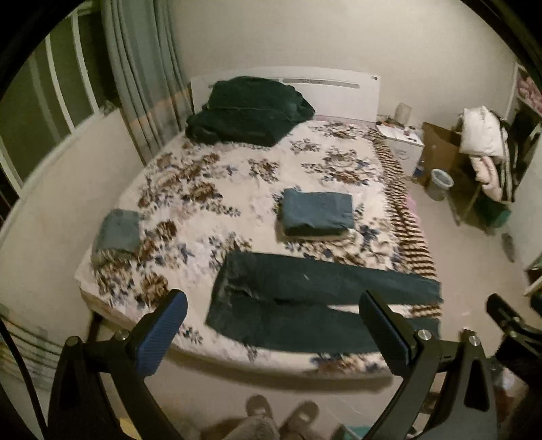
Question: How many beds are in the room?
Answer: One bed.

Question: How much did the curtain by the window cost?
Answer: The photo can't show its price.

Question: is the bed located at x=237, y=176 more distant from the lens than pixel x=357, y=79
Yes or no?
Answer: no

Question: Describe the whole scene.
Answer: A bedroom is seen from above, with a bed covered in a pale sheet with a brown floral pattern. Several dark pieces of fabric lie on it, some folded and some spread out. A curtain hangs on the left, various household items stand on the right, and black gripper parts show at the edges of the view.

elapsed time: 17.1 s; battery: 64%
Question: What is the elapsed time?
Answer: 17.1 s

